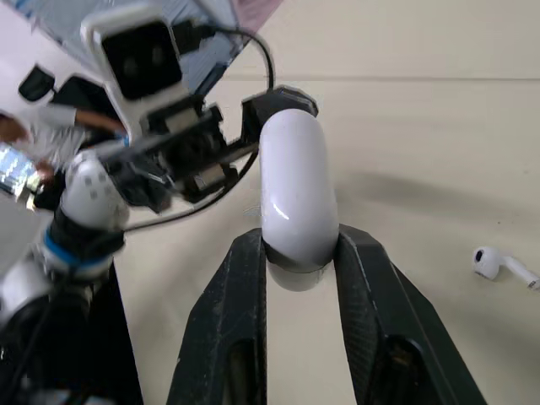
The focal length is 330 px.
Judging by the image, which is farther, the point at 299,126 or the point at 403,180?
the point at 403,180

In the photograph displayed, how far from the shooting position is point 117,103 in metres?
0.194

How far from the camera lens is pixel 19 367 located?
0.896 ft

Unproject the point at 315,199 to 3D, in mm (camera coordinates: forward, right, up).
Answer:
(87, 11, 1)

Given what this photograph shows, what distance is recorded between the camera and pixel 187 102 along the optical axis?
0.205 metres

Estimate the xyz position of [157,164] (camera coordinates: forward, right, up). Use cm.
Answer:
(19.3, -6.7, 2.4)

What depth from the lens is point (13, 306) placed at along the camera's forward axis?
0.295 m

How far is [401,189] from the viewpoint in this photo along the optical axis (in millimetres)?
250

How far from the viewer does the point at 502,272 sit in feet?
0.575

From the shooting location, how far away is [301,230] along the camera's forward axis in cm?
8.3

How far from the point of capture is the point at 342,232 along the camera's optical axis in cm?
8.9

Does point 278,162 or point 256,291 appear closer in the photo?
point 256,291

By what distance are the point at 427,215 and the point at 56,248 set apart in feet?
1.049

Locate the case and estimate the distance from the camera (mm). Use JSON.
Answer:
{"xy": [299, 190], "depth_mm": 88}

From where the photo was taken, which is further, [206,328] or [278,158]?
[278,158]

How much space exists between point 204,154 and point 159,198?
43 mm

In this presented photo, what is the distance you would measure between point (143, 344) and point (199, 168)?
0.816ft

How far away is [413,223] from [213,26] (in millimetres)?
193
